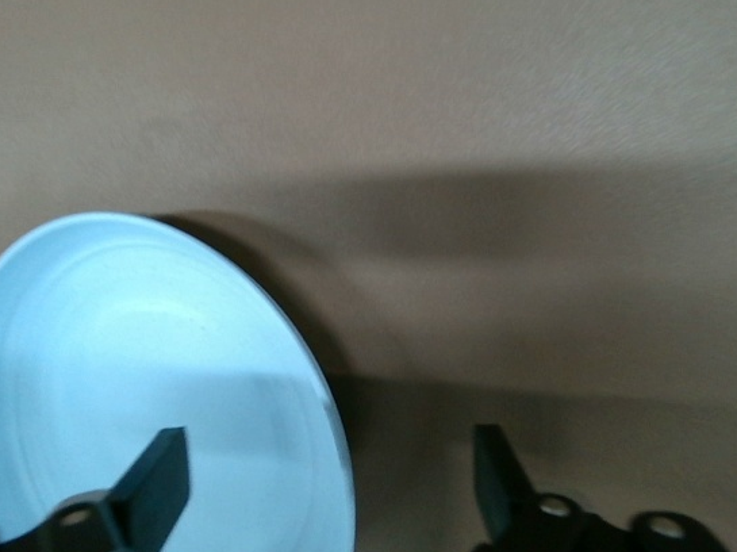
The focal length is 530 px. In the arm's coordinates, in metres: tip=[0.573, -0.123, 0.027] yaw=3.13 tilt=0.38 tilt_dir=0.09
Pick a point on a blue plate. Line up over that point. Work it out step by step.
Blue plate: at (111, 330)
Spot straight below the gripper: (347, 420)
Error right in the picture ≈ -0.119 m
Error up in the picture ≈ 0.015 m
Picture right, in the arm's axes = (cos(yaw), sin(yaw)) = (cos(3.13), sin(3.13)) = (-1.000, 0.012)
Picture up, in the arm's axes = (-sin(yaw), cos(yaw)) = (-0.012, -1.000)
Move = error right × picture right + error up × picture up = -0.119 × (-1.000, 0.012) + 0.015 × (-0.012, -1.000) = (0.119, -0.016) m
Target = tip + move = (0.573, -0.123) + (0.119, -0.016) = (0.692, -0.139) m
Length of the move = √(0.119² + (-0.016)²) = 0.120 m
Lined up already (within 0.02 m)? 0.120 ≥ 0.02, so no
